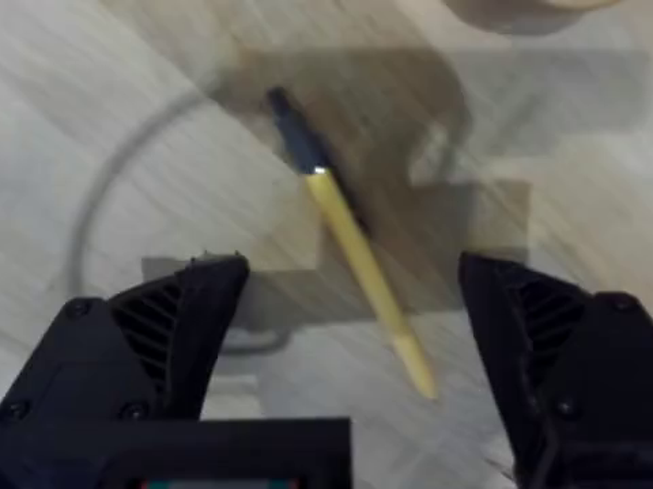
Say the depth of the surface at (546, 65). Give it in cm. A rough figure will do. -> 18 centimetres
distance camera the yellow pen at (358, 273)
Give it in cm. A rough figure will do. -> 19 centimetres
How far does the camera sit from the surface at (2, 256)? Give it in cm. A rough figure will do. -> 19 centimetres
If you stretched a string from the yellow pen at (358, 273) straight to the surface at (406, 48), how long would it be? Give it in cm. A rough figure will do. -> 8 centimetres
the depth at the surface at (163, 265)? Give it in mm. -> 196 millimetres
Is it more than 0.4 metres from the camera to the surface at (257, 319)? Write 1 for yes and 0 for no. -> 0
